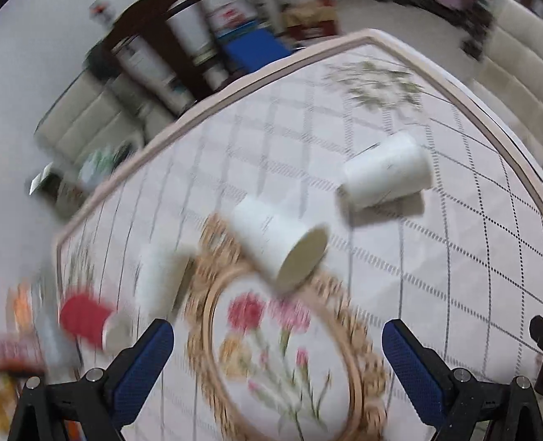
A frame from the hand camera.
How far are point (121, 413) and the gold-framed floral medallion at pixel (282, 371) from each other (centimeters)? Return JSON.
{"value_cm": 22.7}
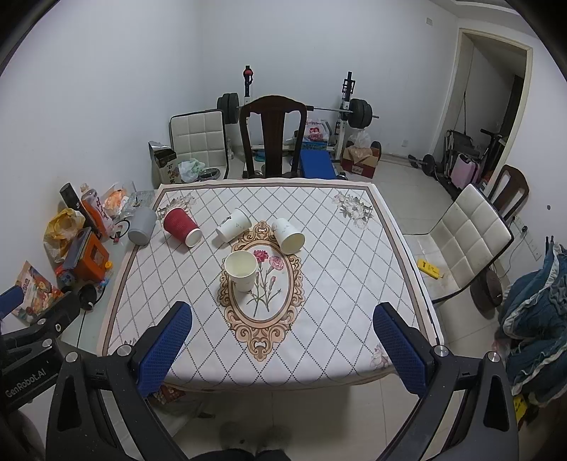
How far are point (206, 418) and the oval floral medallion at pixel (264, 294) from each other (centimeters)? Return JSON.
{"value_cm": 87.2}
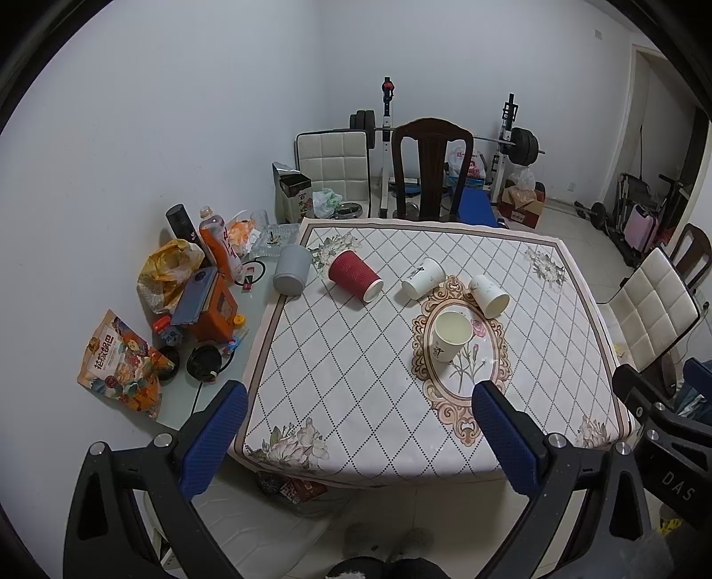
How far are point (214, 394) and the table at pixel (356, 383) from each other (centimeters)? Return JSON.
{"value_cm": 30.2}
